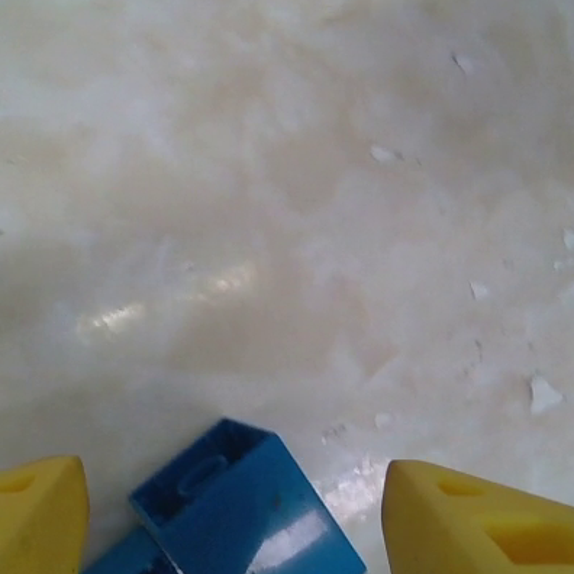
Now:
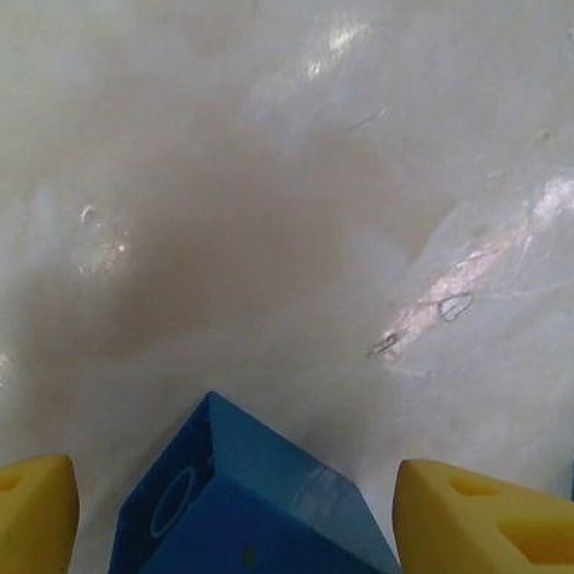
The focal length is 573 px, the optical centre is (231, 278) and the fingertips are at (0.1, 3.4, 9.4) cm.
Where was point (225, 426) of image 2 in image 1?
[245, 434]
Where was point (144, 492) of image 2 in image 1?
[164, 473]
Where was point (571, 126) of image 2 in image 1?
[464, 335]
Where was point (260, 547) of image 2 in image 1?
[283, 495]
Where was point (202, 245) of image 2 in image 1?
[249, 317]
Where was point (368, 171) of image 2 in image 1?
[356, 312]
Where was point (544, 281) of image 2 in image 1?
[435, 424]
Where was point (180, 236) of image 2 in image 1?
[238, 306]
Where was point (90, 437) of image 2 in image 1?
[122, 428]
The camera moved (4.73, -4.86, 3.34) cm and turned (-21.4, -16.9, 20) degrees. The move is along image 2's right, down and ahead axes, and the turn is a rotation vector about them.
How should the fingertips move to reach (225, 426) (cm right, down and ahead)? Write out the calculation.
In image 1: (245, 434)
Lens distortion: small
Corrected for the turn = (245, 434) rotated by (21.4, 16.9, -20) degrees = (434, 176)
Disparity in y = 176 - 426 = -250 px
Pixels from centre = 176 - 278 = -102 px
Depth = (focal length * move down - pixels from centre * move ahead) / disparity = (573 * (-4.86) - (-102) * 3.34) / (-250) = (-2784.78 - (-340.68)) / (-250) = -2444.1 / (-250) = 9.8 cm
Right of the camera = (x - centre x) * depth / focal length = (225 - 231) * 9.8 / 573 = -0.1 cm
Down from the camera = (y - centre y) * depth / focal length = (426 - 278) * 9.8 / 573 = 2.5 cm
Offset = (right, down, depth) - fingertips = (-0.1, 2.5, 9.8) - (0.1, 3.4, 9.4) = (-0.2, -0.9, 0.4) cm
Would closing now pinch that exact spot? maybe
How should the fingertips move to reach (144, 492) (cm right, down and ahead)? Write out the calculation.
In image 1: (164, 473)
Lens distortion: small
Corrected for the turn = (164, 473) rotated by (21.4, 16.9, -20) degrees = (364, 238)
Disparity in y = 238 - 492 = -254 px
Pixels from centre = 238 - 278 = -40 px
Depth = (focal length * move down - pixels from centre * move ahead) / disparity = (573 * (-4.86) - (-40) * 3.34) / (-254) = (-2784.78 - (-133.6)) / (-254) = -2651.18 / (-254) = 10.4 cm
Right of the camera = (x - centre x) * depth / focal length = (144 - 231) * 10.4 / 573 = -1.6 cm
Down from the camera = (y - centre y) * depth / focal length = (492 - 278) * 10.4 / 573 = 3.9 cm
Offset = (right, down, depth) - fingertips = (-1.6, 3.9, 10.4) - (0.1, 3.4, 9.4) = (-1.7, 0.5, 1.0) cm
Would closing now pinch that exact spot? maybe
